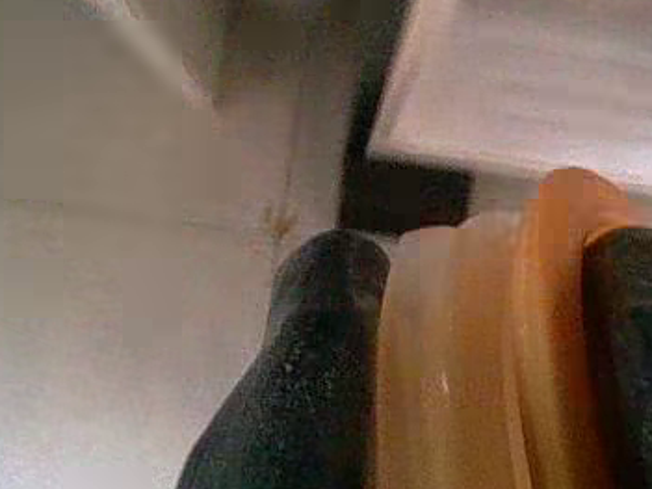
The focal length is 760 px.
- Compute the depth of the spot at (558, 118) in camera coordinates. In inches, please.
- 24.1 in
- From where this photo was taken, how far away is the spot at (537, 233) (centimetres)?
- 8.5 cm
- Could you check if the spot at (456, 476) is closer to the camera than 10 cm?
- Yep
